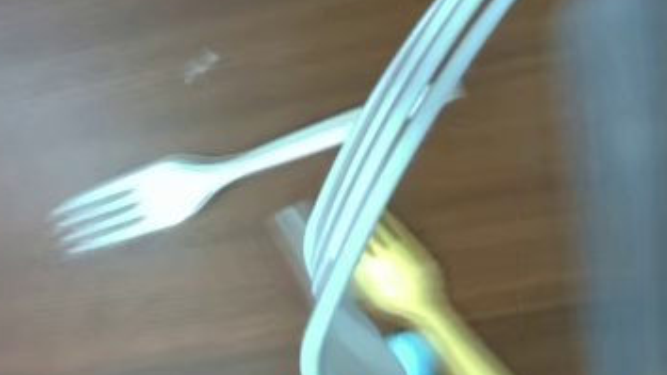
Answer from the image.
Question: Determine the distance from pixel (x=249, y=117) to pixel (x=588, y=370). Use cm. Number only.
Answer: 18.8

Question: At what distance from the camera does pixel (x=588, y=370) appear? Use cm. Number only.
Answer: 26.4

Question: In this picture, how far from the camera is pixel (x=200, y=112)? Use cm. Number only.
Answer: 27.2

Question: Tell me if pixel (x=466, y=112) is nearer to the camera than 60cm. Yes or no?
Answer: yes

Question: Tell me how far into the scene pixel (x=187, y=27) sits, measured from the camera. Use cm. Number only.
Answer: 27.0

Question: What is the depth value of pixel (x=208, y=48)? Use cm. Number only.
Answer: 27.0

